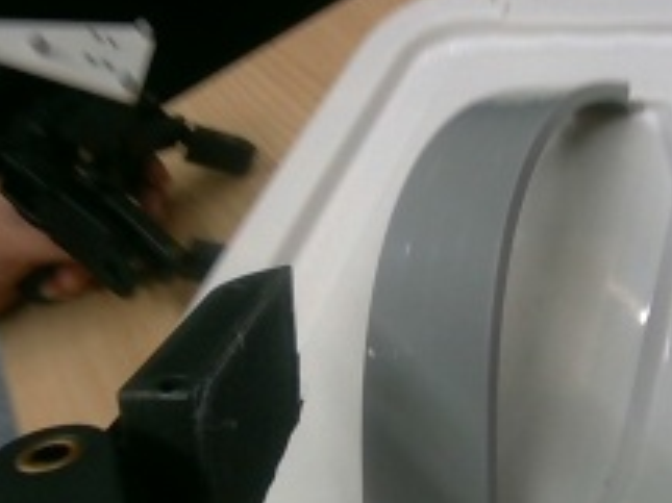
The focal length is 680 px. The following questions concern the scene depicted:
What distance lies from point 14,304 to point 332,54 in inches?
10.27

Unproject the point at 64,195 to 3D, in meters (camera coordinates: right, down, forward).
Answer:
(-0.122, -0.025, 0.331)

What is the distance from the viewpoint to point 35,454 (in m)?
0.072

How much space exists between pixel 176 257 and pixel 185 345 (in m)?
0.261

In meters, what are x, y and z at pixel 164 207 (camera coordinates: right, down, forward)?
(-0.099, -0.025, 0.420)

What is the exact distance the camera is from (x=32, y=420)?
14.13 inches

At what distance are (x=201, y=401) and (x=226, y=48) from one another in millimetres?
810

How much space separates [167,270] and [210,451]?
0.905ft

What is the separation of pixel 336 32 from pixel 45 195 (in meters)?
0.260

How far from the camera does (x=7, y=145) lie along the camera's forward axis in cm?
33.2

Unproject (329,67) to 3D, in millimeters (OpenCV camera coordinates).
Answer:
(-3, -128, 484)

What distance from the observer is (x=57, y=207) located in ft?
1.088

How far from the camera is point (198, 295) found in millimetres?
364

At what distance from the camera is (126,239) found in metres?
0.337

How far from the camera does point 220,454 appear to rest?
0.246 ft

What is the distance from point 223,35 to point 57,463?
80.7 cm

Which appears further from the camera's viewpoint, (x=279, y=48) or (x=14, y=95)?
(x=279, y=48)

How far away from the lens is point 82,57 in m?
0.314

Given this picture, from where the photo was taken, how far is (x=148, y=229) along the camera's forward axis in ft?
1.112
